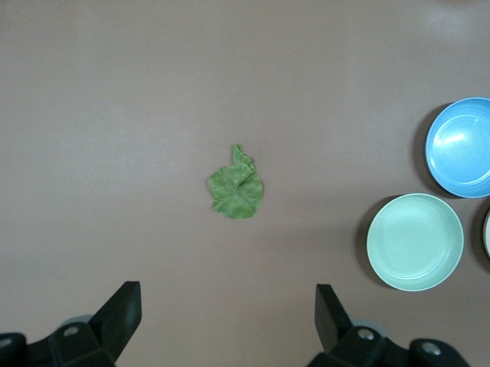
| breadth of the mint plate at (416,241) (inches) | 7.8 |
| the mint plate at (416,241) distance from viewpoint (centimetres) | 60.5 |
